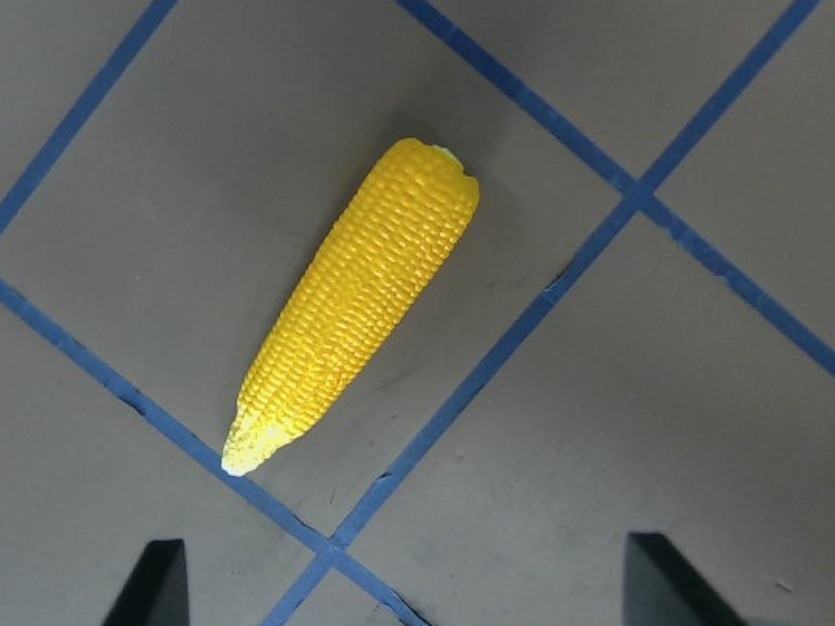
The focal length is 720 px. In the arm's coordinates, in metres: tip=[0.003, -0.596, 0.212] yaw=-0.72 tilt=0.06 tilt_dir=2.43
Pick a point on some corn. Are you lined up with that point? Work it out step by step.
Corn: pixel (412, 206)
Spot straight below the gripper: (392, 365)
Error right in the picture ≈ 0.009 m
Error up in the picture ≈ 0.080 m
Picture right, in the arm's axes = (cos(yaw), sin(yaw)) = (cos(-0.72), sin(-0.72)) = (0.752, -0.659)
Picture up, in the arm's axes = (-sin(yaw), cos(yaw)) = (0.659, 0.752)
Move = error right × picture right + error up × picture up = 0.009 × (0.752, -0.659) + 0.080 × (0.659, 0.752) = (0.059, 0.054) m
New position = tip + move = (0.003, -0.596) + (0.059, 0.054) = (0.062, -0.542) m
Distance to move = √(0.059² + 0.054²) = 0.080 m
Lined up (within 0.02 m)? 0.080 ≥ 0.02, so no
